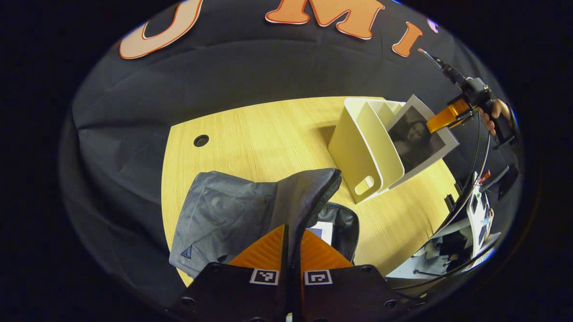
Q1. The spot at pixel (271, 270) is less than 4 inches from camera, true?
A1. Yes.

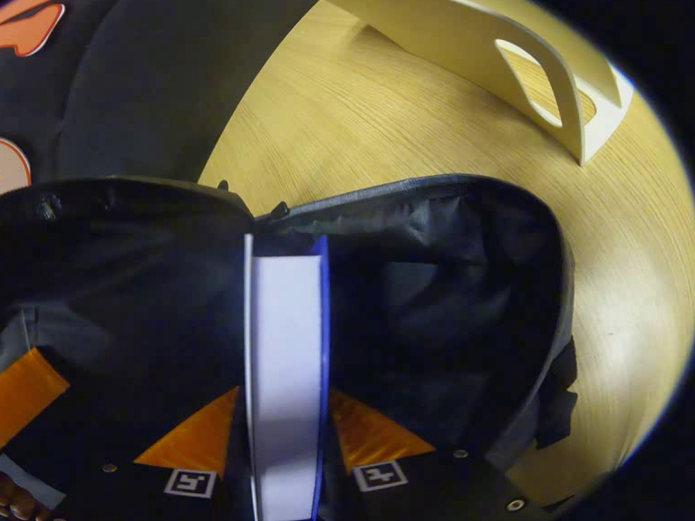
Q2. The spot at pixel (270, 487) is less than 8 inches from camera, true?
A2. Yes.

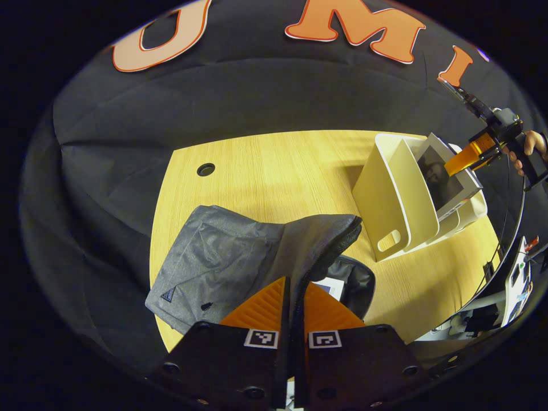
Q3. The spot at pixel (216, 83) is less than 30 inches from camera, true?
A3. Yes.

